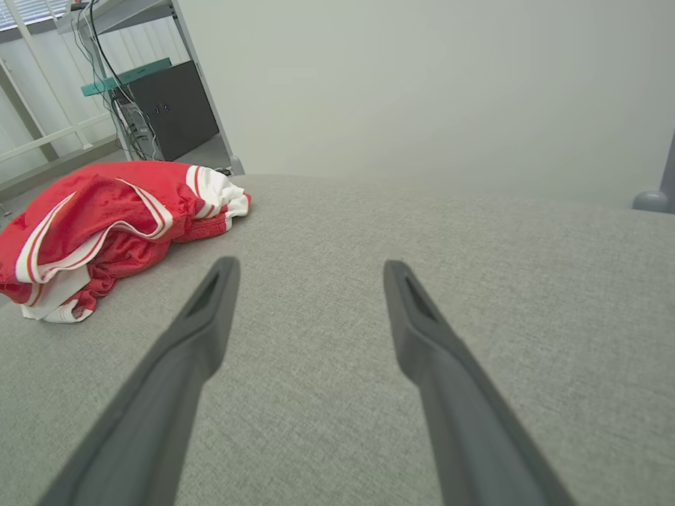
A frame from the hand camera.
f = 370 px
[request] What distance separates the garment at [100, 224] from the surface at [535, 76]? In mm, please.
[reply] Just about 599 mm.
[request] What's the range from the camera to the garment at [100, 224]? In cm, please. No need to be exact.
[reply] 34 cm or so.
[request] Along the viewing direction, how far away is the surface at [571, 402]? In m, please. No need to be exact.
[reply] It's roughly 0.18 m from the lens.
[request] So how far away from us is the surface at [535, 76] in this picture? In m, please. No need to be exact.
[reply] The surface at [535, 76] sits about 0.54 m away.
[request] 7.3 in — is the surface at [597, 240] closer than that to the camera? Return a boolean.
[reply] false
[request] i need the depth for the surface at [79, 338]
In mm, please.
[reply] 307 mm, roughly.
